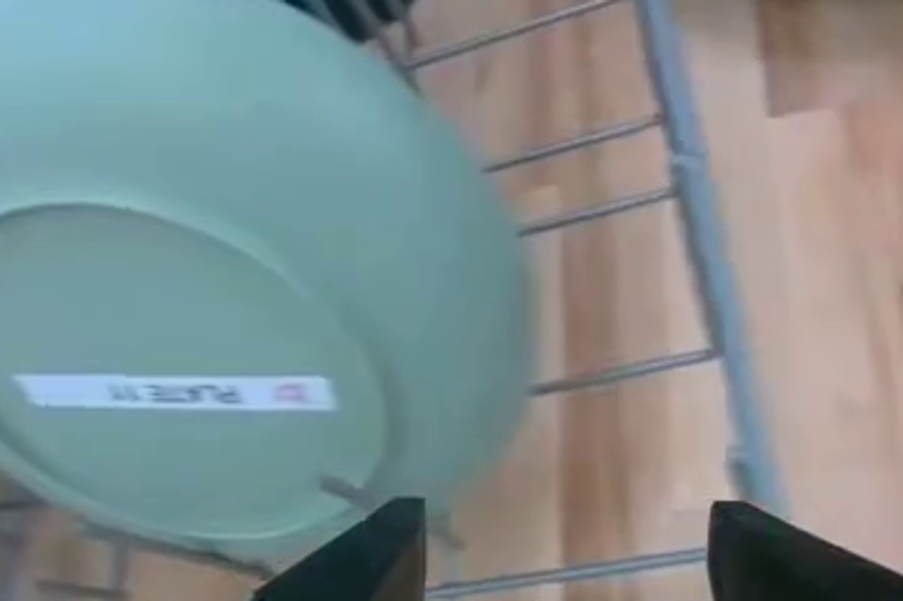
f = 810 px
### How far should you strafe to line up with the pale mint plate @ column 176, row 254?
Left by 83 mm.

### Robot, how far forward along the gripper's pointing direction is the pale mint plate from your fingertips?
~88 mm.

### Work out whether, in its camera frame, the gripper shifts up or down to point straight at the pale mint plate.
Up.

